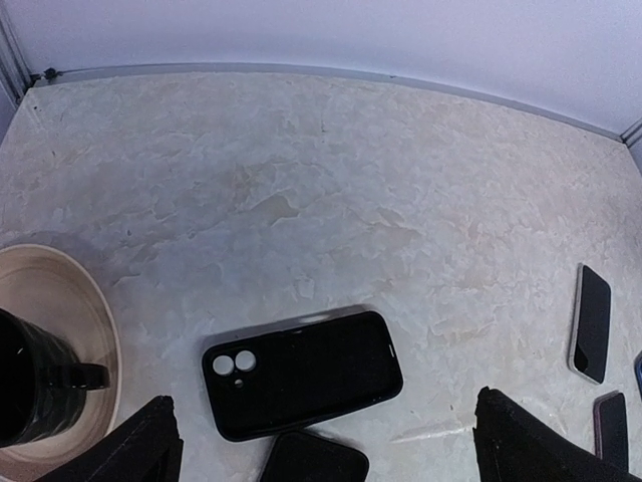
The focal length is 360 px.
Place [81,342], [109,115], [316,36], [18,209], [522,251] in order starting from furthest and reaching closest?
[316,36] → [522,251] → [109,115] → [18,209] → [81,342]

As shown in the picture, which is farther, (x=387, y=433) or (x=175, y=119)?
(x=175, y=119)

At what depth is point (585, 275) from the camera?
14.47 inches

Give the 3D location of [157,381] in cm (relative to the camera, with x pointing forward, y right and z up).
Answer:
(24.0, -12.7, -10.8)

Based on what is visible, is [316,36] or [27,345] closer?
[27,345]

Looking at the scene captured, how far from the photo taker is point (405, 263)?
1.072 ft

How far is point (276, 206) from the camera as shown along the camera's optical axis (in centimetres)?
32.3

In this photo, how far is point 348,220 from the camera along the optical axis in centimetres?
33.3

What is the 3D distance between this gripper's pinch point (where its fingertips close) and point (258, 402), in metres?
0.18

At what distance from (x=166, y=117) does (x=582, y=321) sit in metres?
0.53

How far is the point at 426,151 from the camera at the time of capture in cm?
39.5

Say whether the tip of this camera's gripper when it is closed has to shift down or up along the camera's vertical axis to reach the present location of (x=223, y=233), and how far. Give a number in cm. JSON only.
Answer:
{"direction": "up", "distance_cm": 5.8}

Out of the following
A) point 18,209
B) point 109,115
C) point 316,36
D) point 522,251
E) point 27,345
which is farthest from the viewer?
point 316,36

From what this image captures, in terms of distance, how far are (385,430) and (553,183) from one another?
0.41m

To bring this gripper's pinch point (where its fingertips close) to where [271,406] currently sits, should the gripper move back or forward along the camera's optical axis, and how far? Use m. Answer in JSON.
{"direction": "forward", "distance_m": 0.154}

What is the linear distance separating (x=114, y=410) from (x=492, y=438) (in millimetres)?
237

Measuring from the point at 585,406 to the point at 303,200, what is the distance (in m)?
0.40

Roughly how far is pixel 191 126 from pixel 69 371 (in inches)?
10.49

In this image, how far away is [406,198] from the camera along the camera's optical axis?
1.177ft

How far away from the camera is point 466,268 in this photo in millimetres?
339

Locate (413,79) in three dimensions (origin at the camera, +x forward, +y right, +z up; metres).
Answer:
(0.475, 0.135, 0.239)

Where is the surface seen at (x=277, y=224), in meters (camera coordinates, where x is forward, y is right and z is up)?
(0.316, -0.040, 0.015)

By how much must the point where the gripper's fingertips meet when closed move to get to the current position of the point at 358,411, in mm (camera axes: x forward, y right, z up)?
(169, 28, -86)

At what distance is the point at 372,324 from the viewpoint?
290 mm

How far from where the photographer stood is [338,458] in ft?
0.78

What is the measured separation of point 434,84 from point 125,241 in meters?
0.46
